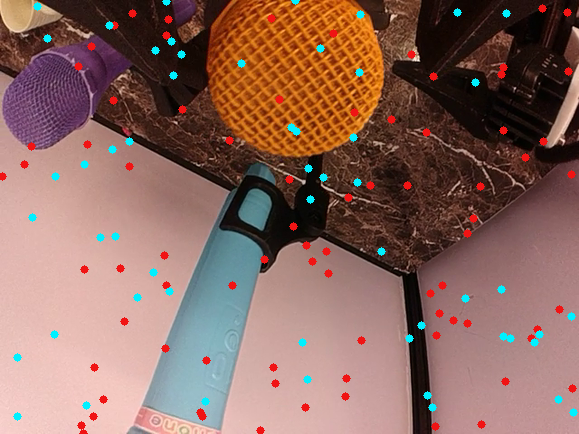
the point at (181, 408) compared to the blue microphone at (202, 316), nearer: The point at (181, 408)
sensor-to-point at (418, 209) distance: 569 millimetres
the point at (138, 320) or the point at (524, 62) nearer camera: The point at (524, 62)
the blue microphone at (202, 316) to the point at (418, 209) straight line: 525 millimetres
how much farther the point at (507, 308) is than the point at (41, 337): 208 millimetres
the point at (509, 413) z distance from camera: 373 millimetres
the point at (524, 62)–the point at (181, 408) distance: 175 millimetres
